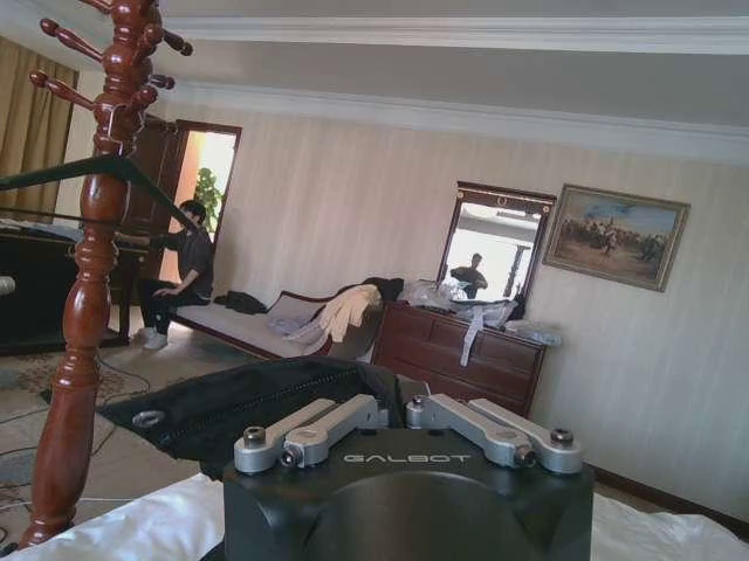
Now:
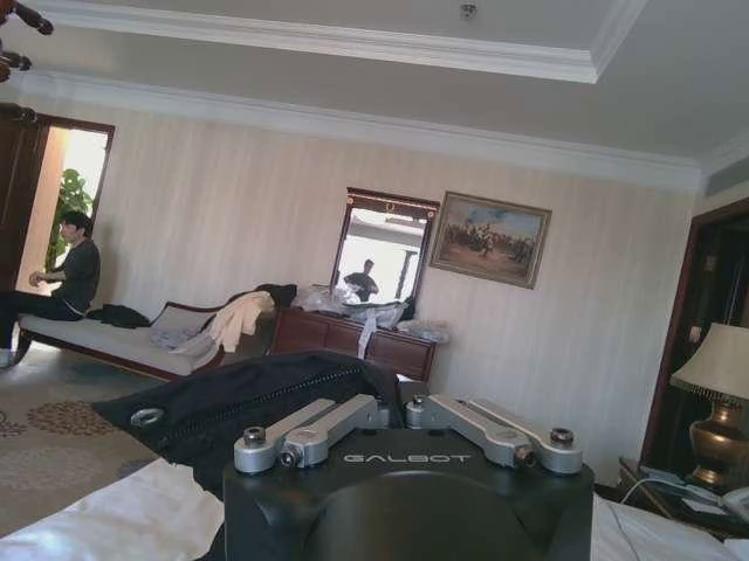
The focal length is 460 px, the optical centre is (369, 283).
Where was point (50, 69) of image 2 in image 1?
[190, 80]
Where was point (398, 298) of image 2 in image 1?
[507, 296]
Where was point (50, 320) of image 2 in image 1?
[184, 304]
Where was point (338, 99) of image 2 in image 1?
[451, 92]
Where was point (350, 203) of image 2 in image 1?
[460, 198]
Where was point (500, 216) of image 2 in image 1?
[626, 211]
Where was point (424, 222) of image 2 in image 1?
[538, 217]
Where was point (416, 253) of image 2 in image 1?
[529, 248]
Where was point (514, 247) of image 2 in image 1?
[641, 245]
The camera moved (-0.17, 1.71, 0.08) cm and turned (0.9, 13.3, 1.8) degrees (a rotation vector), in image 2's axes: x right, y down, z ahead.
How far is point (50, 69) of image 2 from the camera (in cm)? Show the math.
Same point in image 1: (190, 80)
Lens distortion: small
With the camera's turn undone = (190, 80) rotated by (-0.9, -13.3, -1.8) degrees = (47, 71)
Shift in x = 47 − 50 = -3 px, too small to triangulate
Depth by eye ≈ 427.8 cm
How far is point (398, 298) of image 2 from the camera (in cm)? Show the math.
Same point in image 1: (507, 296)
Lens distortion: small
With the camera's turn undone = (507, 296) rotated by (-0.9, -13.3, -1.8) degrees = (397, 300)
Shift in y = 300 − 298 = 2 px, too small to triangulate
Depth by eye ≈ 361.8 cm
